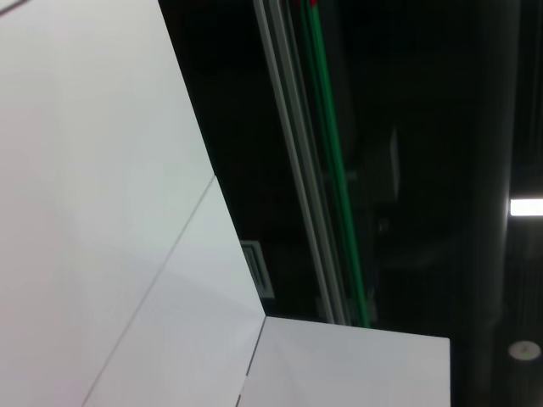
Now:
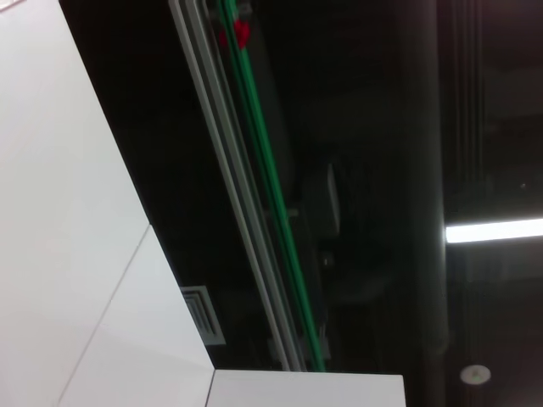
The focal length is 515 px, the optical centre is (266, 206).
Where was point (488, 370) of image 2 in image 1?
[538, 347]
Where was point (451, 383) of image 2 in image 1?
[499, 357]
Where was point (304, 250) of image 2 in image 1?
[359, 213]
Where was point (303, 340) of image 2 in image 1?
[351, 301]
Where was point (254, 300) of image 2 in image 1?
[305, 258]
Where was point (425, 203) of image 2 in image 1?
[490, 173]
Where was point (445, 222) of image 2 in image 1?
[511, 194]
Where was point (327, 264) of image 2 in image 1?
[381, 230]
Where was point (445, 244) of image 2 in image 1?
[507, 217]
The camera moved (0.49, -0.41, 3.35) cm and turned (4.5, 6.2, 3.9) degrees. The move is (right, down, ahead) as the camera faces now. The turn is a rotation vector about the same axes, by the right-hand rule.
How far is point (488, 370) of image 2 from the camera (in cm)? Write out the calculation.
Match in image 1: (538, 347)
Lens distortion: small
Corrected for the turn = (538, 347) rotated by (-4.5, -6.2, -3.9) degrees = (485, 366)
Disparity in y = 366 - 370 = -4 px, too small to triangulate
Depth ≈ 362.6 cm
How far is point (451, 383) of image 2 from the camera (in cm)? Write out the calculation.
Match in image 1: (499, 357)
Lens distortion: small
Corrected for the turn = (499, 357) rotated by (-4.5, -6.2, -3.9) degrees = (450, 380)
Disparity in y = 380 - 383 = -3 px, too small to triangulate
Depth ≈ 376.8 cm
